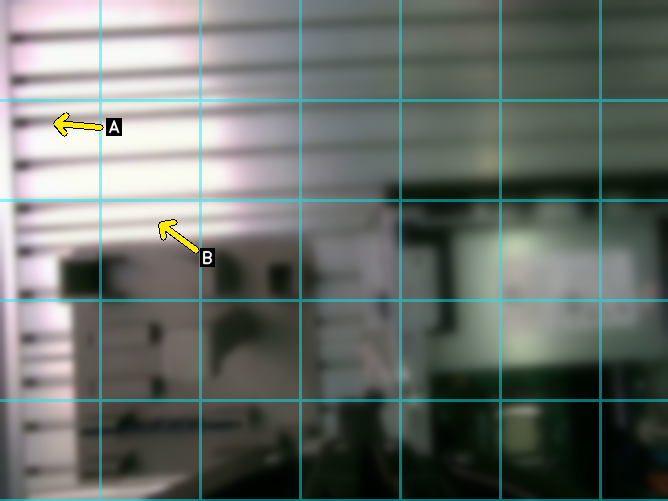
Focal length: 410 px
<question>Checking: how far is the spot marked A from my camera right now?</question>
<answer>382 millimeters</answer>
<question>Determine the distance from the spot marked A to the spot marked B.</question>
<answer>138 millimeters</answer>
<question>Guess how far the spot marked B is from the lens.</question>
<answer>379 millimeters</answer>
